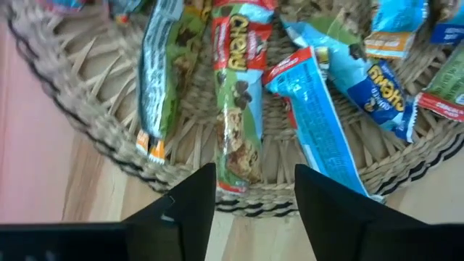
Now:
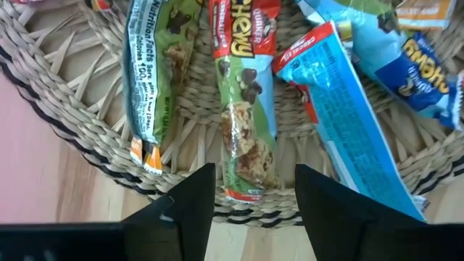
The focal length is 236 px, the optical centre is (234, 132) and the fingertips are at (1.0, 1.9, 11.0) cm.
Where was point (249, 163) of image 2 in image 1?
[237, 159]
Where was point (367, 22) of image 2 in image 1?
[340, 50]
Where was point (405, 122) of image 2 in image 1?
[373, 133]
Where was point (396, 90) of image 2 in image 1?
[363, 106]
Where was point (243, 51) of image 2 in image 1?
[238, 66]
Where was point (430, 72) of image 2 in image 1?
[389, 93]
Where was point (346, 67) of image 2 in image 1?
[320, 86]
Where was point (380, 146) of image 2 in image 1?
[345, 151]
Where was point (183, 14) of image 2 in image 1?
[190, 31]
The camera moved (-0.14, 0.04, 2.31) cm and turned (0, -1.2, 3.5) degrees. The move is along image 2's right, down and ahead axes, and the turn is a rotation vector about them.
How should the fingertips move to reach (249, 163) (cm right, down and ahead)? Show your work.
Same point in image 1: (237, 159)
Lens distortion: small
With the camera's turn undone = (237, 159) rotated by (0, 1.2, -3.5) degrees = (244, 159)
Parallax in x = 244 - 249 = -5 px, too small to triangulate
Depth by eye ≈ 12.0 cm
Right of the camera = (x - centre x) · depth / focal length = (249 - 234) · 12.0 / 236 = 0.8 cm
Down from the camera = (y - centre y) · depth / focal length = (163 - 132) · 12.0 / 236 = 1.6 cm
Offset = (right, down, depth) - fingertips = (0.8, 1.6, 12.0) - (1.0, 1.9, 11.0) = (-0.2, -0.3, 1.0) cm
Between the fingers? maybe
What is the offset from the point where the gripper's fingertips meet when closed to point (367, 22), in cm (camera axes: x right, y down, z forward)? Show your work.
Same point in image 1: (340, 50)
Lens distortion: small
With the camera's turn undone = (340, 50) rotated by (0, 1.2, -3.5) degrees = (341, 43)
Parallax in x = 341 - 367 = -26 px
Pixels from centre = 341 - 234 = 107 px
Depth = (focal length · move right - pixels from centre · move ahead) / parallax = (236 · (-0.14) - 107 · 2.31) / (-26) = (-33.04 - 247.17) / (-26) = -280.21 / (-26) = 10.8 cm
Right of the camera = (x - centre x) · depth / focal length = (367 - 234) · 10.8 / 236 = 6.1 cm
Down from the camera = (y - centre y) · depth / focal length = (22 - 132) · 10.8 / 236 = -5.0 cm
Offset = (right, down, depth) - fingertips = (6.1, -5.0, 10.8) - (1.0, 1.9, 11.0) = (5.1, -6.9, -0.2) cm
Between the fingers? no
